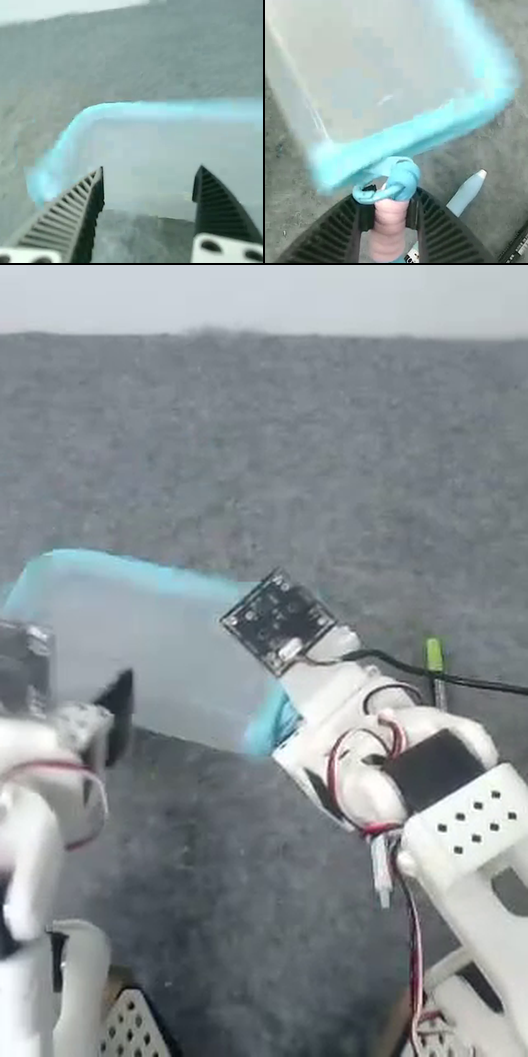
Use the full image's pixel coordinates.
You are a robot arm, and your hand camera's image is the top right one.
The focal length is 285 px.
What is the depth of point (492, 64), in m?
0.208
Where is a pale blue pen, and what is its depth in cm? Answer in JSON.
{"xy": [466, 192], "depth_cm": 18.9}
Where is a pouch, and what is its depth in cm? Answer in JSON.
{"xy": [371, 73], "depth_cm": 19.2}
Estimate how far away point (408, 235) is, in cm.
18.9
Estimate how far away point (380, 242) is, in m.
0.131
